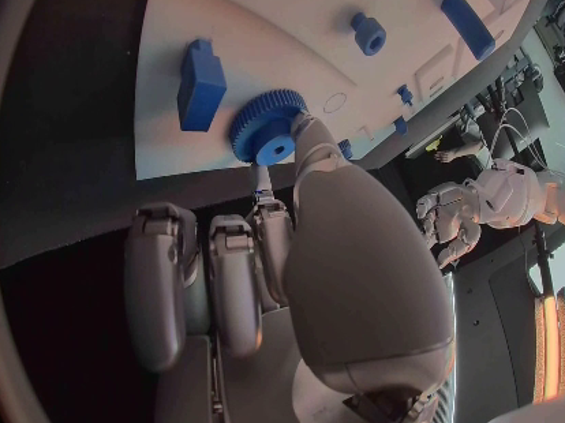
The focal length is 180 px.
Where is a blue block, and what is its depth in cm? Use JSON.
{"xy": [199, 82], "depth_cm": 5.0}
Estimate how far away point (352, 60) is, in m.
0.104
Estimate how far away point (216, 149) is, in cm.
12.7
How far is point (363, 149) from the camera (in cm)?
34.6
